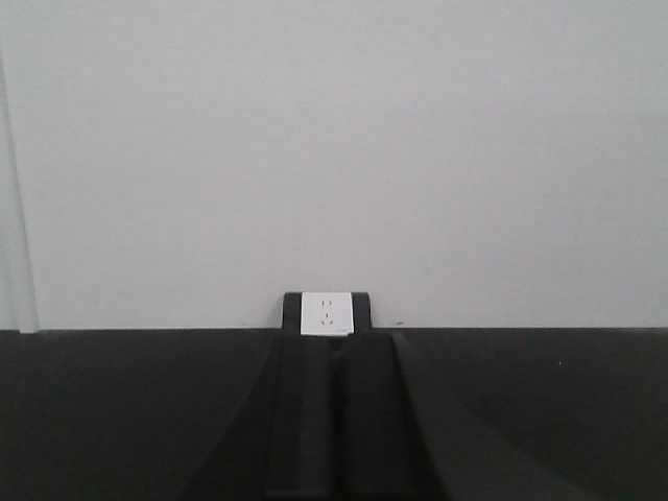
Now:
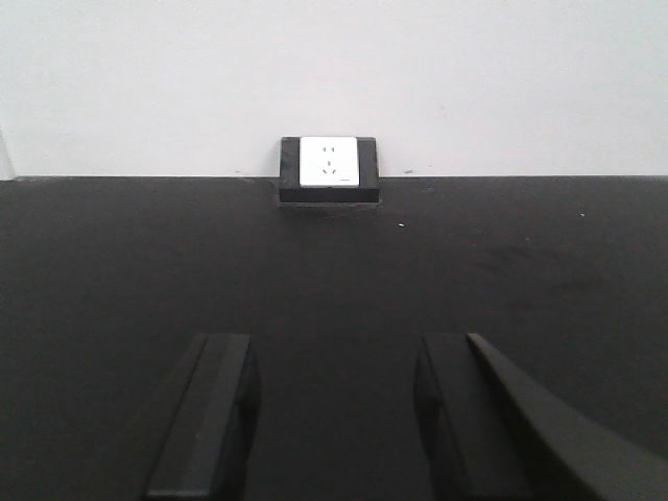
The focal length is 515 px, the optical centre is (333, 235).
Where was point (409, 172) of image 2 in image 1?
[400, 323]
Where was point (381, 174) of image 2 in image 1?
[374, 325]
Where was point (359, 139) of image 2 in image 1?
[354, 294]
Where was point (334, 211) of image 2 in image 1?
[331, 359]
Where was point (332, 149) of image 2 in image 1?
[330, 303]
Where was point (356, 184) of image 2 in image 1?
[351, 334]
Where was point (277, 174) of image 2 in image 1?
[279, 325]
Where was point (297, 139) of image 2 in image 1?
[299, 294]
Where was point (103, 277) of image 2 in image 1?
[115, 422]
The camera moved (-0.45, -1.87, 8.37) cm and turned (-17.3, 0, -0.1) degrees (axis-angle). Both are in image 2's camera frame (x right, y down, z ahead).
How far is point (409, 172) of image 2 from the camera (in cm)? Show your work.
Match in image 1: (400, 323)
Lens distortion: small
Corrected for the turn = (400, 323) rotated by (17.3, 0, 0.1) degrees = (400, 166)
Shift in x = 400 - 409 = -9 px, too small to triangulate
Depth by eye ~ 82.9 cm
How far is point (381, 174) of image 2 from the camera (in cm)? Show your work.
Match in image 1: (374, 325)
Lens distortion: small
Corrected for the turn = (374, 325) rotated by (17.3, 0, 0.1) degrees = (374, 168)
Shift in x = 374 - 381 = -7 px, too small to triangulate
Depth by eye ~ 83.1 cm
